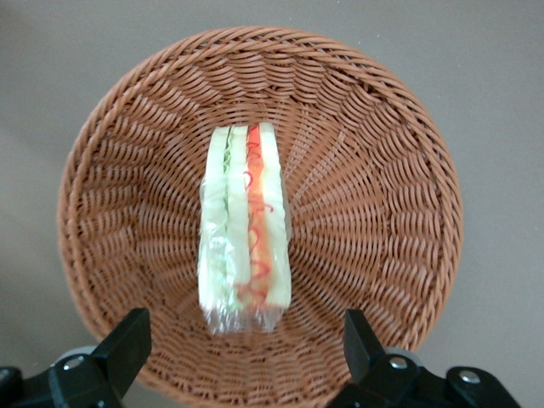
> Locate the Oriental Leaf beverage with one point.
Oriental Leaf beverage not visible
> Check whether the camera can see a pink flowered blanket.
no
